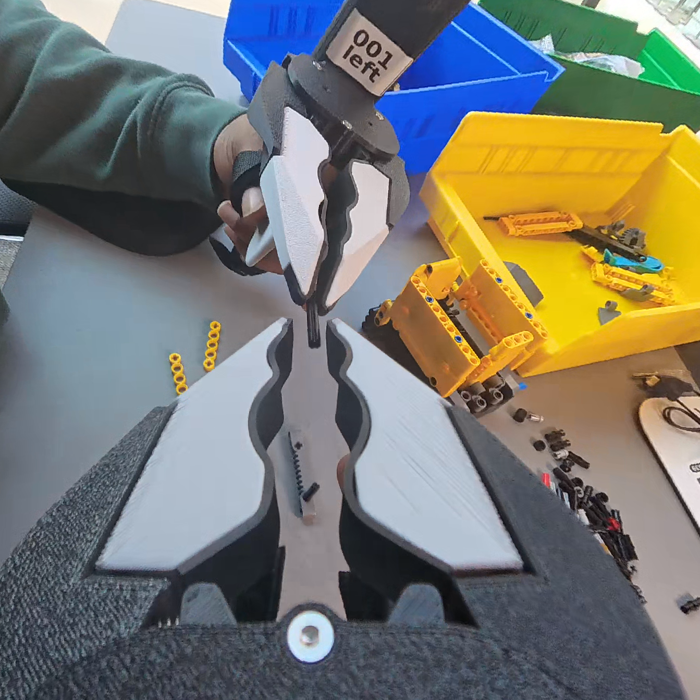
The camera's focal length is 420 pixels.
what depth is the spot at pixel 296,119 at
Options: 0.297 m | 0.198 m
0.198 m

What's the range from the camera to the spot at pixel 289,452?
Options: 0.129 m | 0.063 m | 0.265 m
0.265 m

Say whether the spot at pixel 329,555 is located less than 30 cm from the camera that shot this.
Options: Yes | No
Yes

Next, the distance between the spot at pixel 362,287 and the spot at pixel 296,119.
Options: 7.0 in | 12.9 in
7.0 in

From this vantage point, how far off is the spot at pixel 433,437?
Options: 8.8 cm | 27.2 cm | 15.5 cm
8.8 cm

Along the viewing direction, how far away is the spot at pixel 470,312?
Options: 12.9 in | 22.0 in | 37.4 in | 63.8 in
12.9 in

